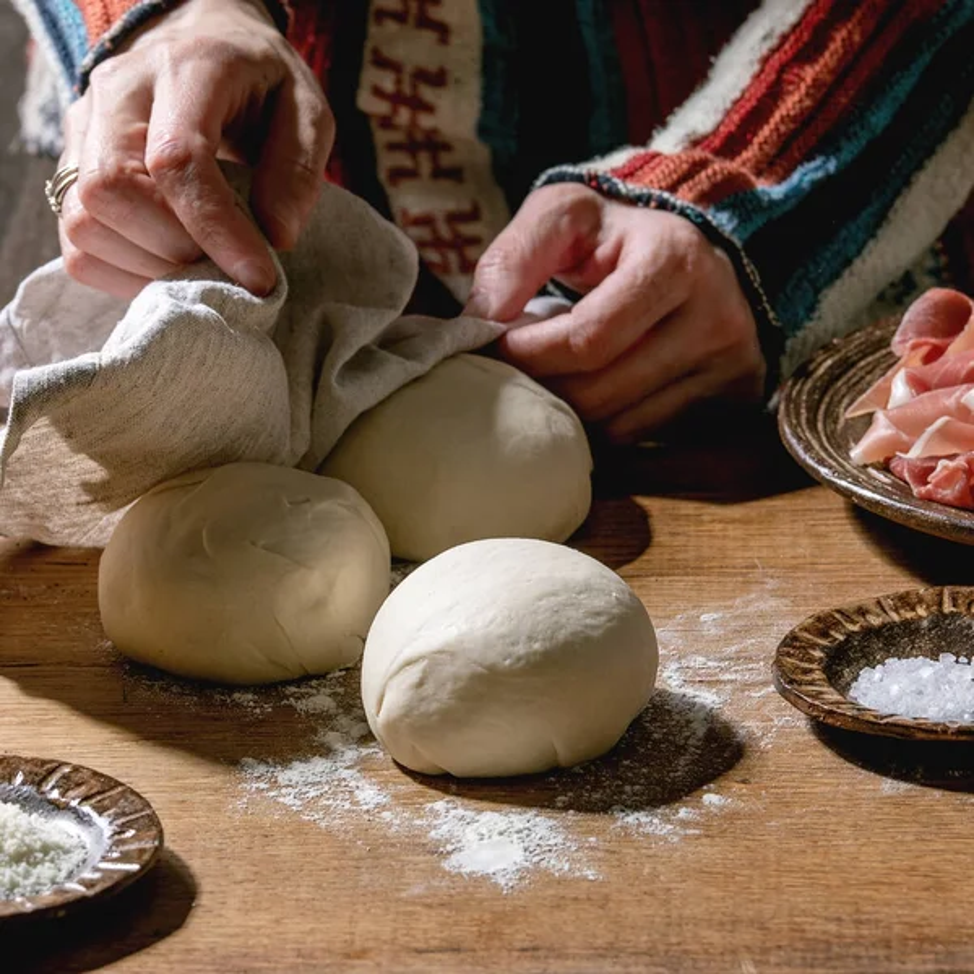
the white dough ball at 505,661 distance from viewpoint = 79 cm
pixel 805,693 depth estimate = 80 cm
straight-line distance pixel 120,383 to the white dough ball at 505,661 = 19 cm
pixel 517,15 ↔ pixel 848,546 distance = 38 cm
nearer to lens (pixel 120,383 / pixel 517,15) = pixel 120,383
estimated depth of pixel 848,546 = 98 cm
